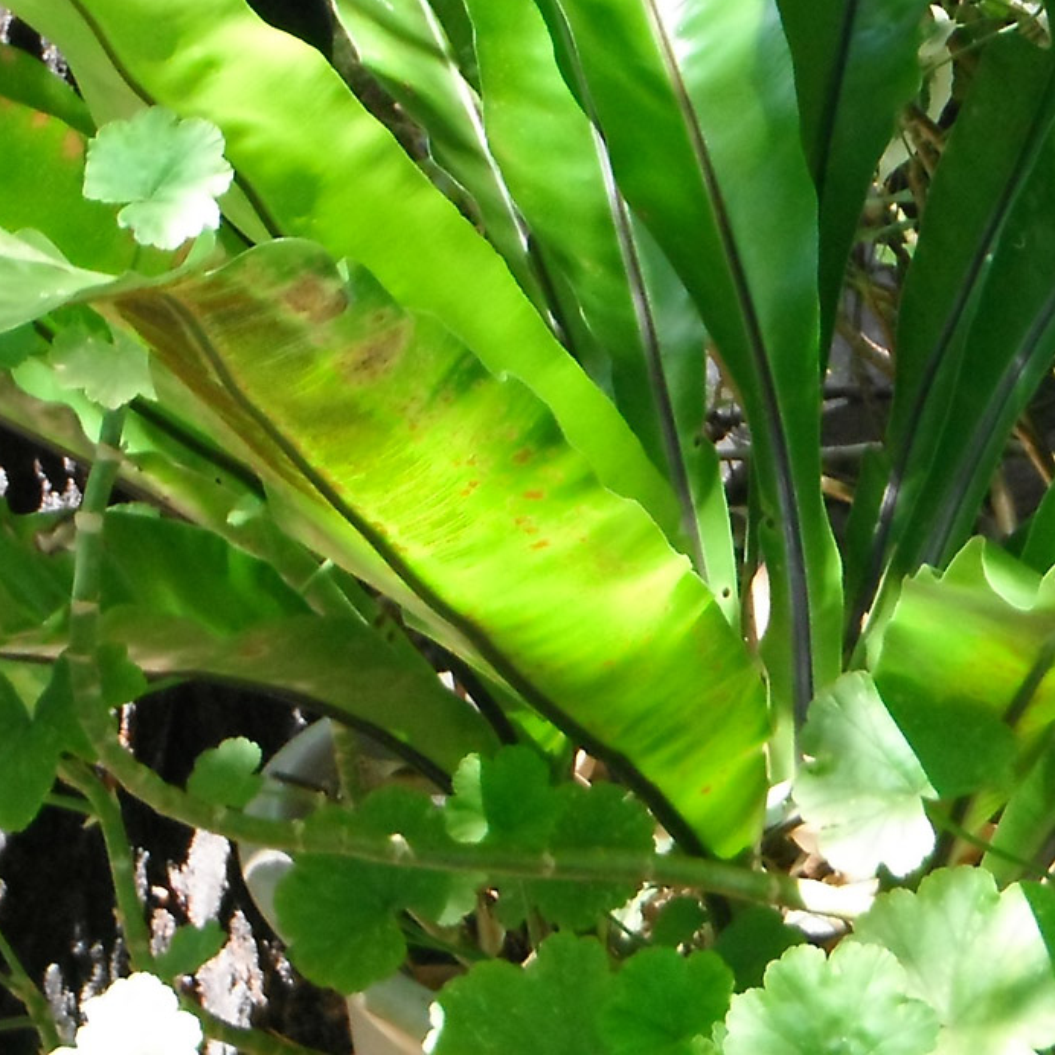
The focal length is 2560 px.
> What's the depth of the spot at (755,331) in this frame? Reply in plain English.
90 centimetres from the camera.
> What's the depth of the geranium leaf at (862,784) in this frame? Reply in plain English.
Around 67 centimetres.
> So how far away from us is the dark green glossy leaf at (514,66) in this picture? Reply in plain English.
Its depth is about 89 centimetres.
